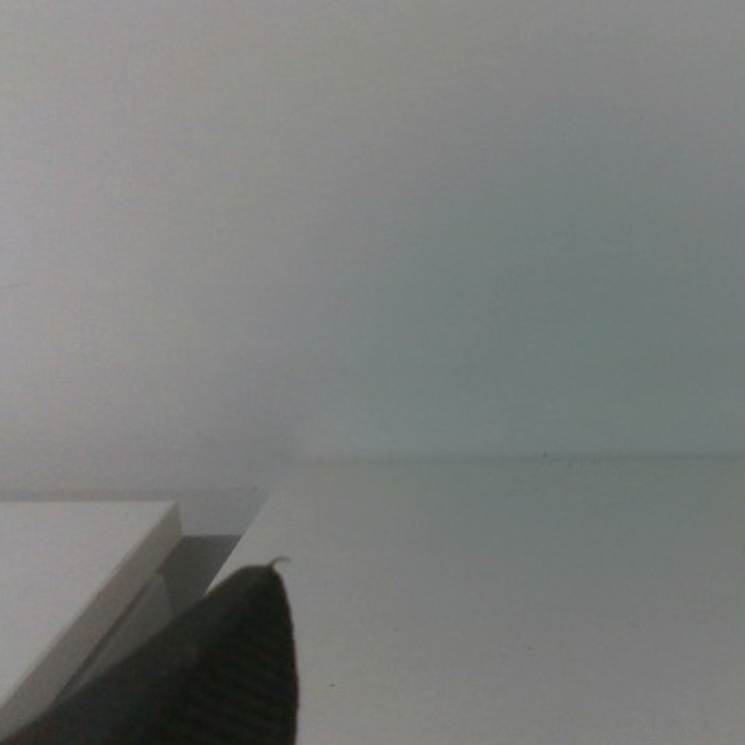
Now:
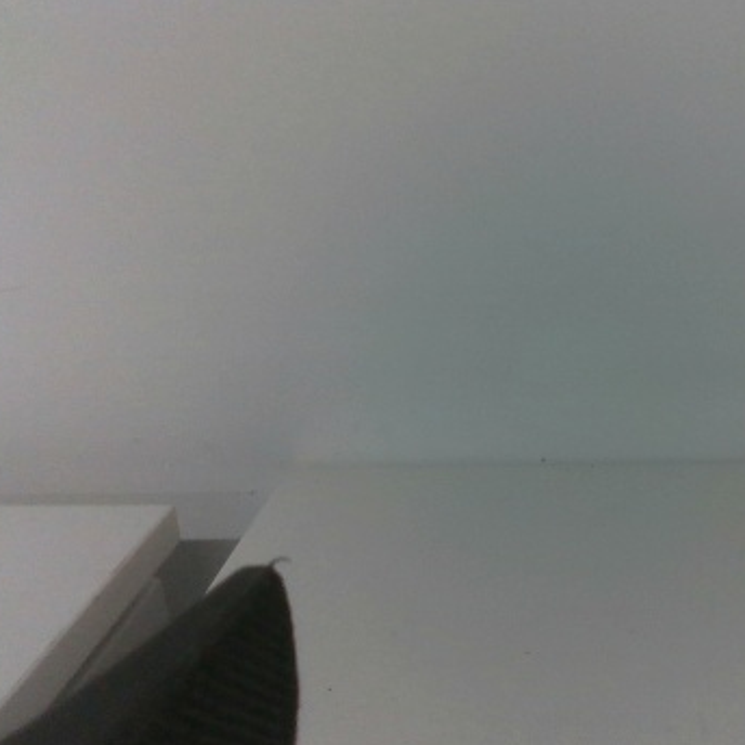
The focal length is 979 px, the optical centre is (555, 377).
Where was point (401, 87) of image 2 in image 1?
[402, 82]
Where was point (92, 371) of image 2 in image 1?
[93, 368]
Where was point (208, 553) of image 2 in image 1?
[211, 549]
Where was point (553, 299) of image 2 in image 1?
[555, 295]
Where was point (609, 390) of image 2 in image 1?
[611, 386]
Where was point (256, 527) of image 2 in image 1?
[258, 524]
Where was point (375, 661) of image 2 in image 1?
[377, 658]
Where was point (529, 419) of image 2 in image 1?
[531, 415]
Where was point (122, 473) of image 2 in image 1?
[124, 469]
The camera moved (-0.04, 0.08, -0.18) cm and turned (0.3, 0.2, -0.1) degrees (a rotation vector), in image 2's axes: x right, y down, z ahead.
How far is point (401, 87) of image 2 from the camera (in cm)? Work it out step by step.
In image 1: (402, 82)
Lens distortion: small
With the camera's turn undone = (402, 82) rotated by (-0.3, -0.2, 0.1) degrees = (399, 87)
Disparity in x = 399 - 401 = -2 px, too small to triangulate
Estimated depth ≈ 58.4 cm
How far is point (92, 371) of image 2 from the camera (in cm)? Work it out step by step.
In image 1: (93, 368)
Lens distortion: small
With the camera's turn undone = (93, 368) rotated by (-0.3, -0.2, 0.1) degrees = (89, 372)
Disparity in x = 89 - 92 = -3 px, too small to triangulate
Estimated depth ≈ 65.9 cm
